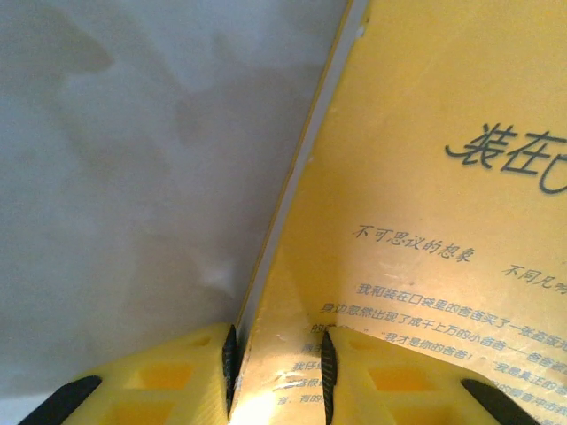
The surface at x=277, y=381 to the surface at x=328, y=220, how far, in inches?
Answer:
2.0 inches or so.
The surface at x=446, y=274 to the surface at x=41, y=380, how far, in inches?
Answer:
3.9 inches or so.
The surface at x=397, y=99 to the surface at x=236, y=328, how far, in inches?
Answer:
2.7 inches or so.
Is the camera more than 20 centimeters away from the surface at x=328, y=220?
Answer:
No
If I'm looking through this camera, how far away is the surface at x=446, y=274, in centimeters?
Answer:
I'd say 8.6 centimeters.
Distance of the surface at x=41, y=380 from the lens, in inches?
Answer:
Roughly 3.1 inches.
